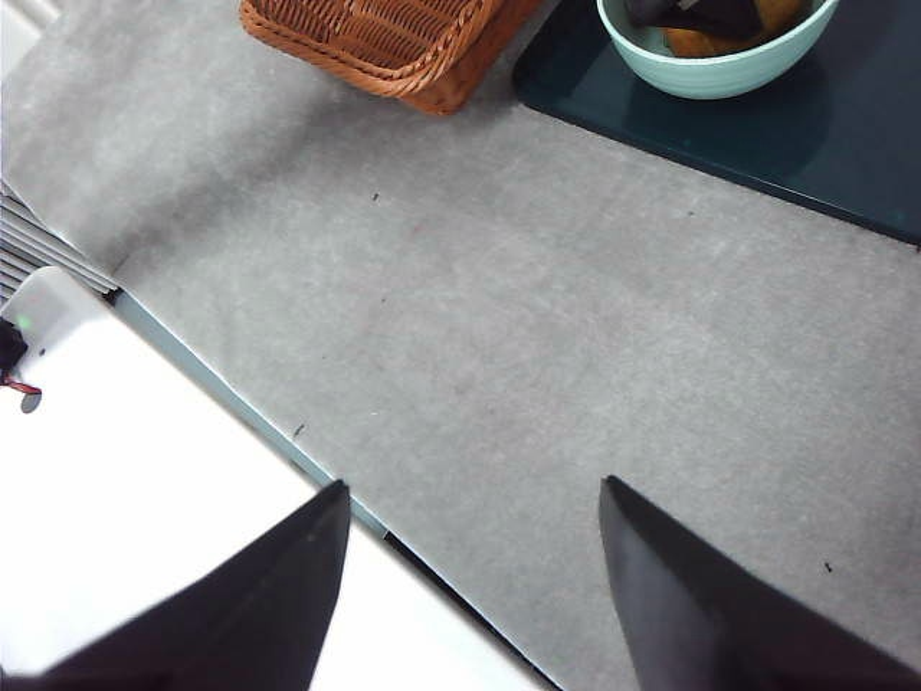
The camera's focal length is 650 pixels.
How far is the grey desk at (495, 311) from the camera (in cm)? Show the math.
True span ≈ 25.2 cm
Edge pixels: (390, 528), (583, 131)
Span in the image = √((583 − 390)² + (528 − 131)²) = 441 px
Depth = focal length × true span / span in the image = 650 × 25.2 / 441 = 37.1 cm
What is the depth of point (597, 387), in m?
0.326
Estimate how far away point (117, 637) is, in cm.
7.3
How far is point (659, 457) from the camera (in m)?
0.303
